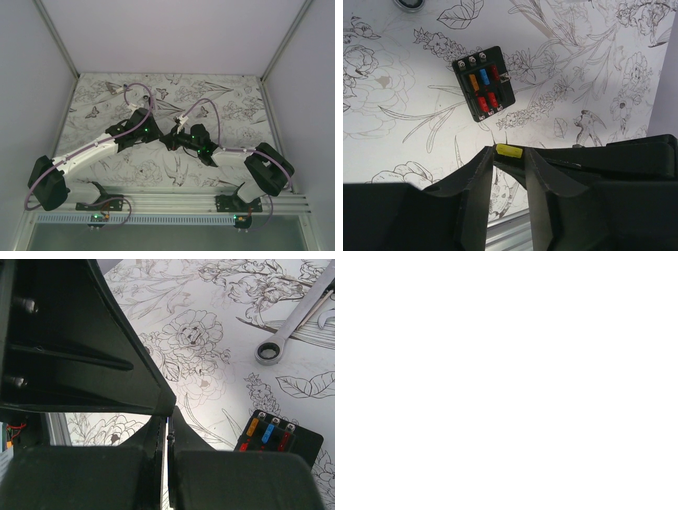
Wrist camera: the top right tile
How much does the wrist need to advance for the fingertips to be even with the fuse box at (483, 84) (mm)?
122
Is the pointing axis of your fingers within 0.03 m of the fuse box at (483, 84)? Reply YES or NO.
NO
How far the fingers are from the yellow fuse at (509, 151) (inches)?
0.2
